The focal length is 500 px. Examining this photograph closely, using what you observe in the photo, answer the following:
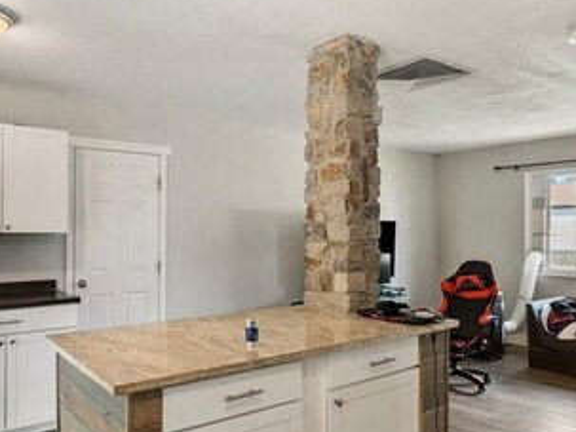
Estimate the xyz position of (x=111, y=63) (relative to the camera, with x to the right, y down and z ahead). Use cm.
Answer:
(-115, -97, 314)

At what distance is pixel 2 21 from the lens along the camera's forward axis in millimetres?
2335

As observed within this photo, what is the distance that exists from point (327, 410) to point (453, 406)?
247 cm

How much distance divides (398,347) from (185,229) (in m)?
2.59

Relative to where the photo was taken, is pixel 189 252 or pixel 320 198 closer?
pixel 320 198

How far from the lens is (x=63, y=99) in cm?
375

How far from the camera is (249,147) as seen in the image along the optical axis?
5023mm

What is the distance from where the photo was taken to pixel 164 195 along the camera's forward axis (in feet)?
14.0

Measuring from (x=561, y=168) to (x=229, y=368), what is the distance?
216 inches

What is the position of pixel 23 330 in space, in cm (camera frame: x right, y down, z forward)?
(-175, 75, 302)

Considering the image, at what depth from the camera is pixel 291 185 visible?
17.7 feet

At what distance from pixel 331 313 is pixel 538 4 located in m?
1.80

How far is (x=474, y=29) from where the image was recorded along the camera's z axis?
115 inches

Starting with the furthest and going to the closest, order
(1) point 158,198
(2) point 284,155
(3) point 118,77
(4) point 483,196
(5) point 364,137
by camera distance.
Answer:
(4) point 483,196
(2) point 284,155
(1) point 158,198
(3) point 118,77
(5) point 364,137

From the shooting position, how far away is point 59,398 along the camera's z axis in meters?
1.89

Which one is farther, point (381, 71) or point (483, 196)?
point (483, 196)

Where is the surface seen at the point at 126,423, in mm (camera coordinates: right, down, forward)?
(-497, 633, 1413)

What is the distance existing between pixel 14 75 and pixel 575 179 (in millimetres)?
5744

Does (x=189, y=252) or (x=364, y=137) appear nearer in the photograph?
(x=364, y=137)

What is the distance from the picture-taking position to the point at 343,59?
2.88m

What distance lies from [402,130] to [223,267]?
2.39 m

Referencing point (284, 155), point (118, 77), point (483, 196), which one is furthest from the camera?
point (483, 196)

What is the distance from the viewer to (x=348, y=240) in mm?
2696
